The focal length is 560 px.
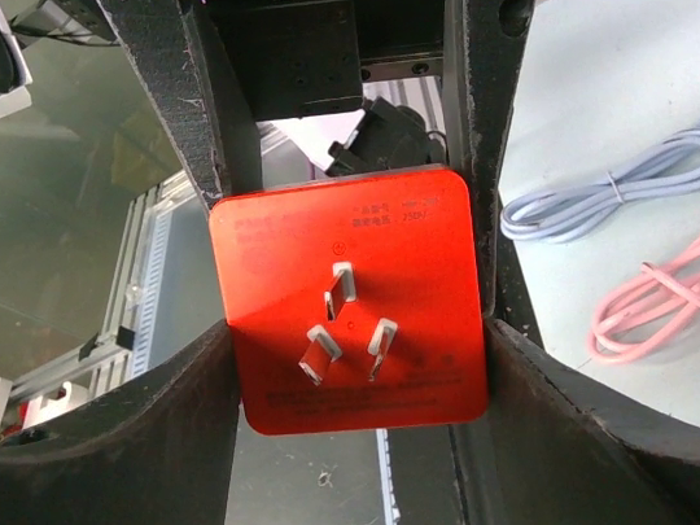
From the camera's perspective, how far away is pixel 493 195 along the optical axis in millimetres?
145

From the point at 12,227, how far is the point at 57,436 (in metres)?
1.62

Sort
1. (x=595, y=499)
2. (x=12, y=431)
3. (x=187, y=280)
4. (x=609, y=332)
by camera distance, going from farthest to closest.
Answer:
(x=12, y=431) > (x=187, y=280) > (x=609, y=332) > (x=595, y=499)

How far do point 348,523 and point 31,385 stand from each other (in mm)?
618

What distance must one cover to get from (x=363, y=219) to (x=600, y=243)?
391 millimetres

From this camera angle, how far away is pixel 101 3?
0.13 m

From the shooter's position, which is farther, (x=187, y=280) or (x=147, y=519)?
(x=187, y=280)

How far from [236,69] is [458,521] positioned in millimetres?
368

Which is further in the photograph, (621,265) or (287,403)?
(621,265)

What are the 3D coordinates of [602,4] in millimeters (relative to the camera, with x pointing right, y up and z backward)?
(268, 274, -580)

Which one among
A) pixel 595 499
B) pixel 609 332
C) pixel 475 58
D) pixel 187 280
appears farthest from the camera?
pixel 187 280

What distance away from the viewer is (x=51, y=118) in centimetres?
143.9

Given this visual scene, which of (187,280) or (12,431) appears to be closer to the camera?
(187,280)

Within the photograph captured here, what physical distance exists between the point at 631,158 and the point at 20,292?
5.073ft

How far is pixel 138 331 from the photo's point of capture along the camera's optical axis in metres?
0.79

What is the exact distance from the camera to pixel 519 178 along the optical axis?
1.763 feet

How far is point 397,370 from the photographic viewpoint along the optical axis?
0.428 feet

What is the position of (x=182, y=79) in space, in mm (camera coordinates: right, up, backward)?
(-41, 44, -136)

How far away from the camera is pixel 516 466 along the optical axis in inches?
4.39

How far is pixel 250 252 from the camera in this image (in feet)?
0.43

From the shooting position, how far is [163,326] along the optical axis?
76.3cm

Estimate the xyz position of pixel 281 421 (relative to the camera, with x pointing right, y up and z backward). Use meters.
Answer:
(-0.016, -0.039, -0.137)

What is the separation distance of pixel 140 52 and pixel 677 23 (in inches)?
21.68
